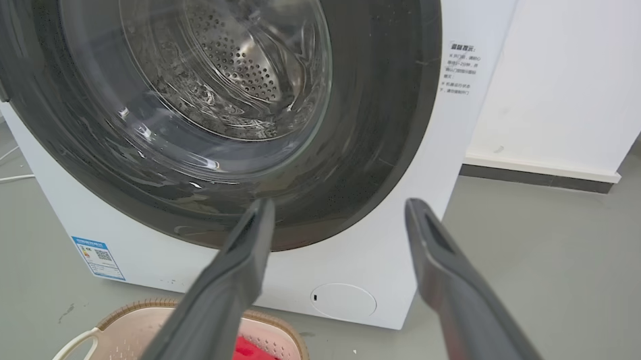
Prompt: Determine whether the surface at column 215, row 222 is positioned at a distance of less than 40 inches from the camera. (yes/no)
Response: yes

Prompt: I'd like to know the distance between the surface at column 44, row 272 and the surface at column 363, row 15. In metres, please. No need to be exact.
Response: 0.88 metres

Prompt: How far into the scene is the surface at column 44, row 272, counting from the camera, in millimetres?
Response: 752 millimetres

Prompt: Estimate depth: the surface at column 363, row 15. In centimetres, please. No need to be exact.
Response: 29 centimetres

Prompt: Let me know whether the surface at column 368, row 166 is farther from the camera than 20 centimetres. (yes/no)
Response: yes

